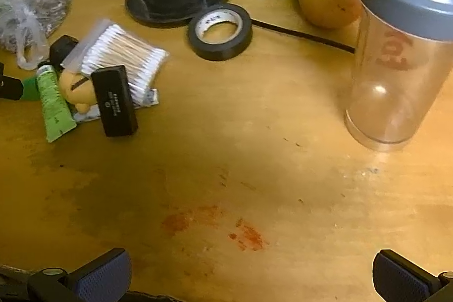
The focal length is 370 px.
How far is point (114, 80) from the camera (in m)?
0.324
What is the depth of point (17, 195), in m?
0.339
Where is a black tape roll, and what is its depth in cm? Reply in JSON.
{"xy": [225, 50], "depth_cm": 38.6}
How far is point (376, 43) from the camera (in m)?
0.232
